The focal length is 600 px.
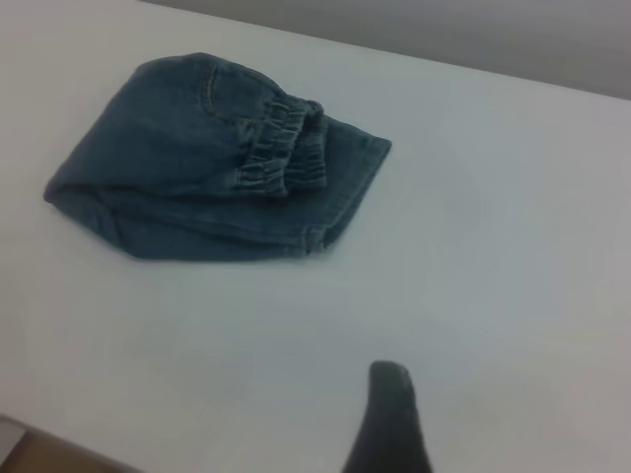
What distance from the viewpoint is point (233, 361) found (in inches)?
19.04

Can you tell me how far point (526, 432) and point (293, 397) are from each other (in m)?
0.175

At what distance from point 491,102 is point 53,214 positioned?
0.492 m

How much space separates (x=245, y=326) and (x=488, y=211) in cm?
26.4

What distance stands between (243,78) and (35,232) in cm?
25.5

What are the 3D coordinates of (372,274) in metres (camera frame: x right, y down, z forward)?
(0.056, 0.030, 0.538)

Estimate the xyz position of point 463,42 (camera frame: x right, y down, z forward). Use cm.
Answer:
(20.2, -26.2, 79.6)

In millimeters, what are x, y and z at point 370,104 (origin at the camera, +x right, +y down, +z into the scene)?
(70, -160, 701)

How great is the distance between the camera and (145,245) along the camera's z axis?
1.803 feet

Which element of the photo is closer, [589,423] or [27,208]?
[589,423]

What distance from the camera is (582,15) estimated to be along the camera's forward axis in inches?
28.18

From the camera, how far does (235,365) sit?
1.578 feet

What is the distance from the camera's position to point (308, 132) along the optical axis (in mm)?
589

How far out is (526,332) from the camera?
0.502 metres

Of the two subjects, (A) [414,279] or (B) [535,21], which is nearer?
(A) [414,279]

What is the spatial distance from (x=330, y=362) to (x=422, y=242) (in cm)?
15.3

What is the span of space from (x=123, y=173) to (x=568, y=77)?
56.2 cm

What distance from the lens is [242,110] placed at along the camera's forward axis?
0.601 meters

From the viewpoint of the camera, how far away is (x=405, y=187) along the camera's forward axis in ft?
2.001

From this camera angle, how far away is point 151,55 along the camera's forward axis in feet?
2.519

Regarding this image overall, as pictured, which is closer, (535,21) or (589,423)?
(589,423)
